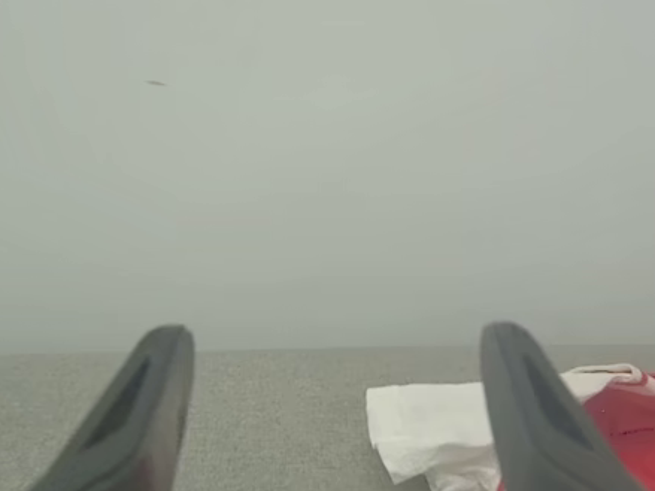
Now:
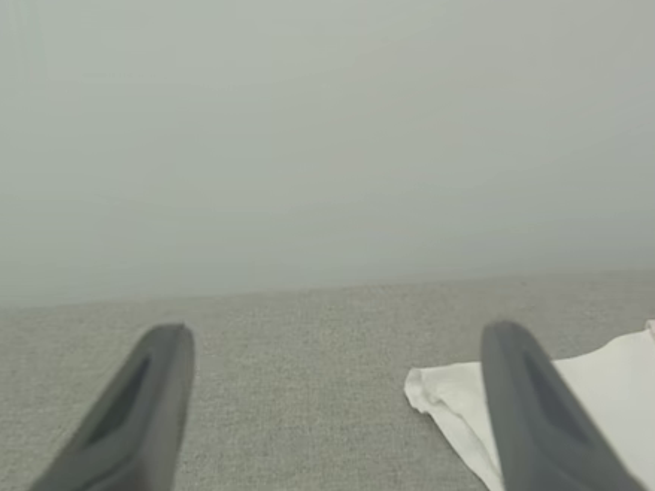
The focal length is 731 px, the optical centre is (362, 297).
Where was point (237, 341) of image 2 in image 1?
hidden
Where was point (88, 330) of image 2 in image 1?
[23, 375]
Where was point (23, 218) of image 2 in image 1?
out of view
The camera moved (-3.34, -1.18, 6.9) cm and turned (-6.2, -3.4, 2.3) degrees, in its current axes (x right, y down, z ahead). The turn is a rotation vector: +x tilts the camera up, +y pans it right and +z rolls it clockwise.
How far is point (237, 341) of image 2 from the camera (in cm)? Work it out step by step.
Match in image 1: hidden, so can't triangulate
Estimated depth ≈ 38.3 cm
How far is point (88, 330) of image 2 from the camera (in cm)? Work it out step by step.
Match in image 1: (23, 375)
Lens distortion: small
Corrected for the turn = (23, 375) rotated by (6.2, 3.4, -2.3) degrees = (78, 307)
Disparity in y = 307 − 330 = -23 px
Pixels from centre = 307 − 297 = 10 px
Depth = (focal length × move down − pixels from centre × move ahead) / disparity = (731 × (-1.18) − 10 × 6.9) / (-23) = (-862.58 − 69) / (-23) = -931.58 / (-23) = 40.5 cm
